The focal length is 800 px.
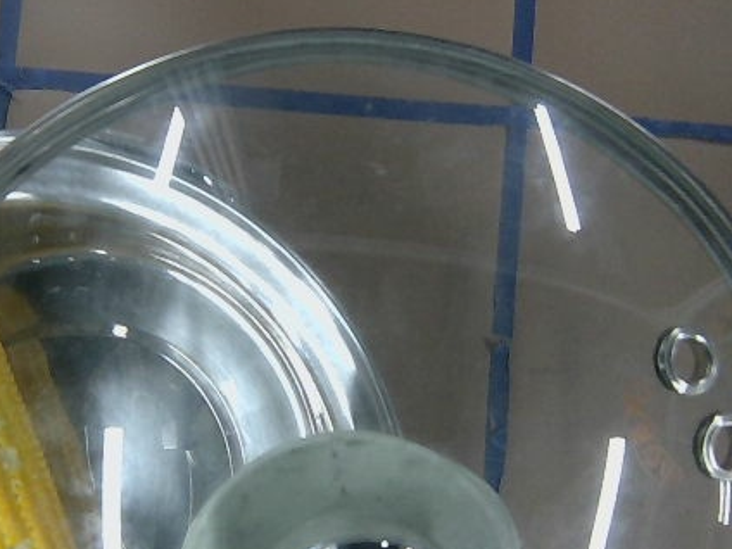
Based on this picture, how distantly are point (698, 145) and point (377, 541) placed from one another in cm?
32.2

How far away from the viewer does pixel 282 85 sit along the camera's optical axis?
0.372 metres

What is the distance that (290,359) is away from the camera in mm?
273

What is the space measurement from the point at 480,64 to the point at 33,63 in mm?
250

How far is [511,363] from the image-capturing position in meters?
0.381

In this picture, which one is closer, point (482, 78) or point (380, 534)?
point (380, 534)

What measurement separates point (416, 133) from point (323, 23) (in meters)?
0.067

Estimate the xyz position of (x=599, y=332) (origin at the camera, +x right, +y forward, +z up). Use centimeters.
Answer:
(10.6, 37.6, -2.7)

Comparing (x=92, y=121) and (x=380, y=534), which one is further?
(x=92, y=121)

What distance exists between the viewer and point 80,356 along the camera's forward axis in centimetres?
26.6

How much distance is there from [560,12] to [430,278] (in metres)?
0.141

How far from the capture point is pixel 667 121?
39.8cm

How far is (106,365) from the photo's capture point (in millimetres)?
268

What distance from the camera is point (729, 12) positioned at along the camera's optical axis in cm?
40.6

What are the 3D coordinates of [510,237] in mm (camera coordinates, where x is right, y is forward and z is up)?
(66, 382, 17)

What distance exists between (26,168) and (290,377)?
123 millimetres

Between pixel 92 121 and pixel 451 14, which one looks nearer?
pixel 92 121

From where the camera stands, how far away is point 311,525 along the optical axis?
0.145 meters

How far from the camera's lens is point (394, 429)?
0.926ft

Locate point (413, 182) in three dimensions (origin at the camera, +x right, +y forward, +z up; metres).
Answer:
(0.022, 0.384, 0.043)

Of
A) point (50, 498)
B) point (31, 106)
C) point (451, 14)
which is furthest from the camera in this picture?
point (451, 14)

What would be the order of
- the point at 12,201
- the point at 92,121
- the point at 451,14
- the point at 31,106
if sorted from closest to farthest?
the point at 92,121, the point at 12,201, the point at 31,106, the point at 451,14

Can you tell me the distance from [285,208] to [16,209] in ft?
0.568
